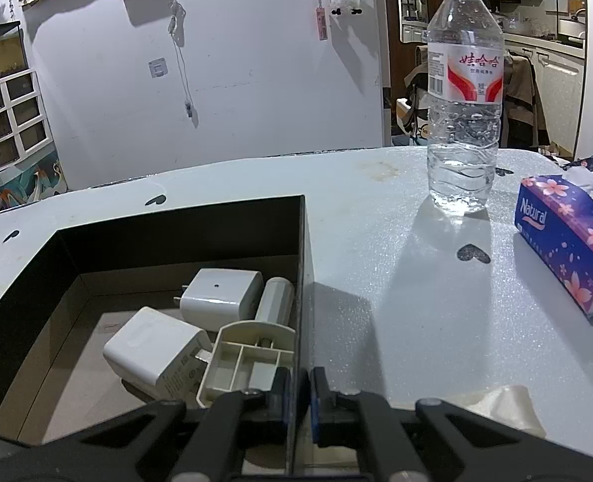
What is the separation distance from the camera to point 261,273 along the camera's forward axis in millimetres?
252

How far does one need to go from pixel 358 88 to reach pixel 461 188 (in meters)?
0.83

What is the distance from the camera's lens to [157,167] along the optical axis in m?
1.15

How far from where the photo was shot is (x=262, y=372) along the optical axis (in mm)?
177

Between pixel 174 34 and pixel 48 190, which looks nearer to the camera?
pixel 174 34

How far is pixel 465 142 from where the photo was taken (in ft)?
0.92

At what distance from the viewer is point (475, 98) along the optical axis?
256 millimetres

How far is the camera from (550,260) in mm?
228

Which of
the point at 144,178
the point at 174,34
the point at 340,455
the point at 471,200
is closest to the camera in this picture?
the point at 340,455

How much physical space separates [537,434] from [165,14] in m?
1.19

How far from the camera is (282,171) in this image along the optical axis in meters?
0.43

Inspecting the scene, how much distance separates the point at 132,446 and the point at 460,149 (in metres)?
0.31

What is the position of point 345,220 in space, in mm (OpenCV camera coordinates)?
(43, -18, 325)

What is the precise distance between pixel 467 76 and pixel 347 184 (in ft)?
0.57

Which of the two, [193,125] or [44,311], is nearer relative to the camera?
[44,311]

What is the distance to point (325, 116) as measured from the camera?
1.07 m

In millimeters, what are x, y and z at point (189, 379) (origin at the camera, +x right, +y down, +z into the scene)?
(-57, 72, 182)

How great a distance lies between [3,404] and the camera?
6.16 inches

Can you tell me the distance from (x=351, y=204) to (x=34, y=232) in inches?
16.39

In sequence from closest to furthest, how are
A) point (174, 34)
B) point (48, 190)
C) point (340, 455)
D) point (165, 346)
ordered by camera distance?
point (340, 455) < point (165, 346) < point (174, 34) < point (48, 190)

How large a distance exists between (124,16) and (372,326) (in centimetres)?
114.4

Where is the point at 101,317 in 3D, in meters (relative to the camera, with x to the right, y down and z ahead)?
(-0.150, 0.055, 0.252)

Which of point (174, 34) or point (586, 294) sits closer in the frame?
point (586, 294)
